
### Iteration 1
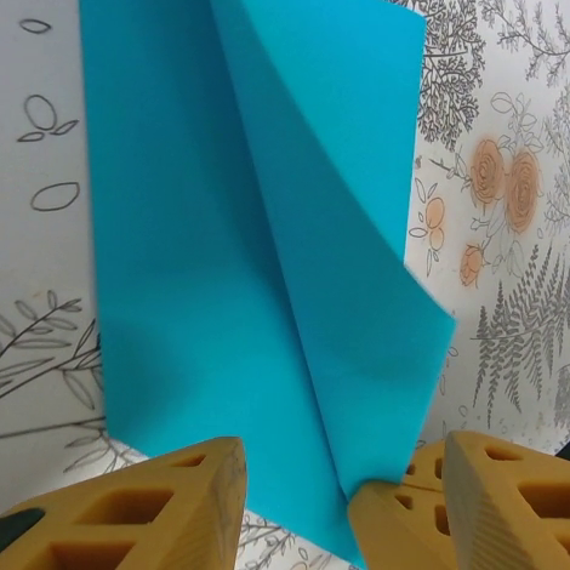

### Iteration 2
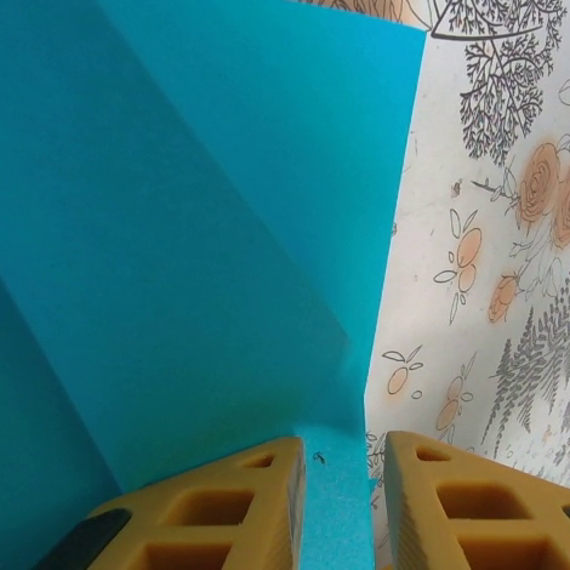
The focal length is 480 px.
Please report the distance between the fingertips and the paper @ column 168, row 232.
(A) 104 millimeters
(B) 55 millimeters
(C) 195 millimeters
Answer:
B
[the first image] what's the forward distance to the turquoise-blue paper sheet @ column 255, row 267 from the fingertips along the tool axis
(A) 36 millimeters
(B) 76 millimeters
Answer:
A
